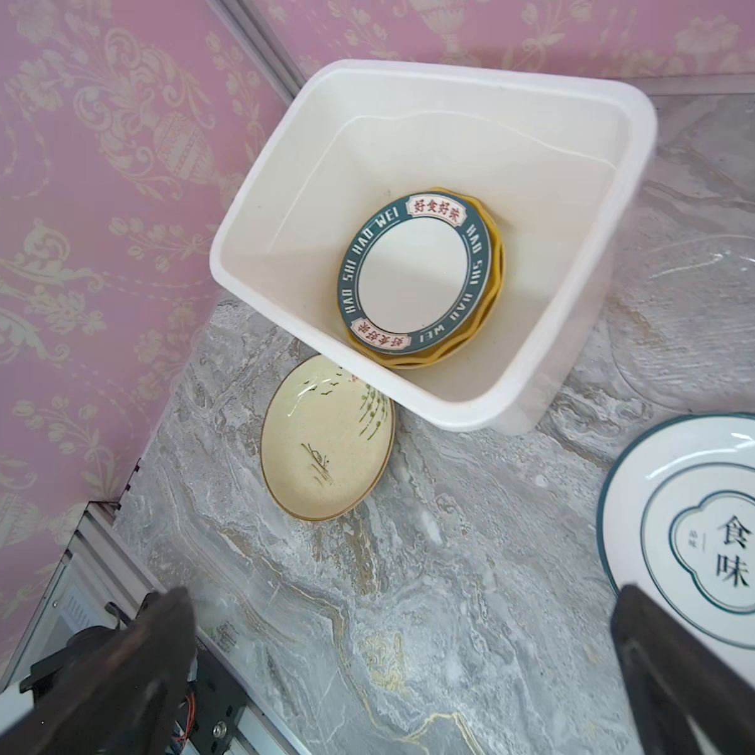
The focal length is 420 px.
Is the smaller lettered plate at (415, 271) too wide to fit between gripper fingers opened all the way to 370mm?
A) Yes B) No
B

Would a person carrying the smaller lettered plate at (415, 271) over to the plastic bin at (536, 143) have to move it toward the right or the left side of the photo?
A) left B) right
B

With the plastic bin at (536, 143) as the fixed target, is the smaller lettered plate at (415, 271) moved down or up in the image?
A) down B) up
B

